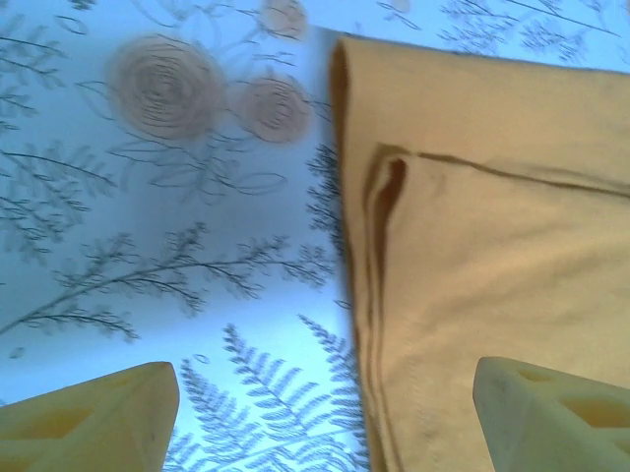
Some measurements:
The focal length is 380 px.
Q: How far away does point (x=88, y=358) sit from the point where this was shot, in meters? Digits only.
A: 0.130
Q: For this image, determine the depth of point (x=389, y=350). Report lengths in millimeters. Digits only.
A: 162
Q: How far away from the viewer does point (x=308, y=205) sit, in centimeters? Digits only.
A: 15.8
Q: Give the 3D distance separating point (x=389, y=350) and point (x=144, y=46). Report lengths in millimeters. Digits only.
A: 153
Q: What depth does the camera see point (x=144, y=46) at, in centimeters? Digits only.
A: 13.9
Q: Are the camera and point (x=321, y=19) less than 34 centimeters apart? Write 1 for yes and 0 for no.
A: 1
